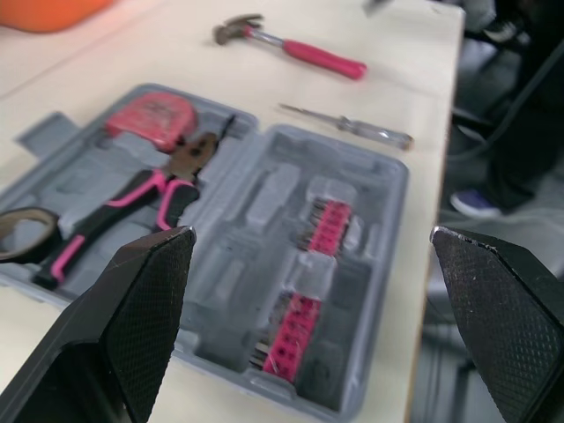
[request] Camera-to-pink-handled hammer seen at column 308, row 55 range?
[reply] 39.5 centimetres
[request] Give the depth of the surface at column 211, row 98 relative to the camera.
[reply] 33.8 centimetres
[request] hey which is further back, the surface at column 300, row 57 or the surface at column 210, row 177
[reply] the surface at column 300, row 57
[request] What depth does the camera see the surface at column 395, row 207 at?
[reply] 25.2 centimetres
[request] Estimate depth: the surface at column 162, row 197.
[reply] 24.5 centimetres
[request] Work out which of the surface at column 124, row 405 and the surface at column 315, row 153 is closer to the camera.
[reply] the surface at column 124, row 405
